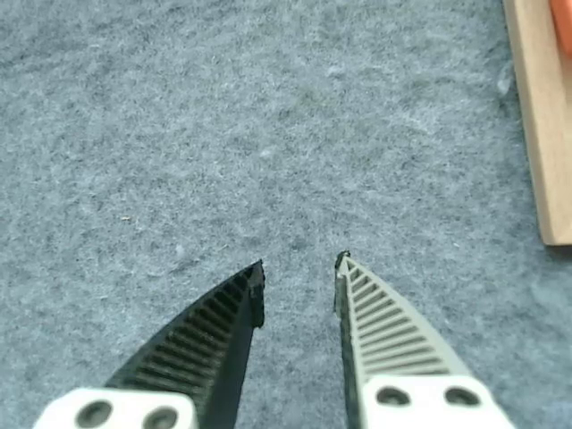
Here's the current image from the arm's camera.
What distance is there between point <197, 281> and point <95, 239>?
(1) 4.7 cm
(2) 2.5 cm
(1)
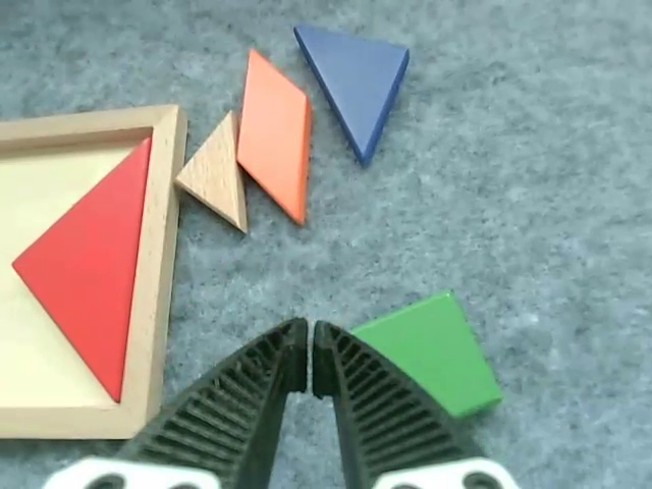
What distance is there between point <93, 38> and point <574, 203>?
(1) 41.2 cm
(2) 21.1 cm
(2)
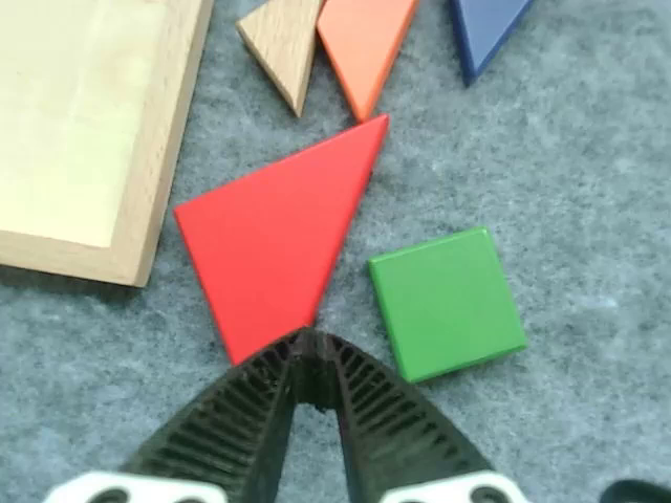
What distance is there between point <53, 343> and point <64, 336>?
0.3 cm
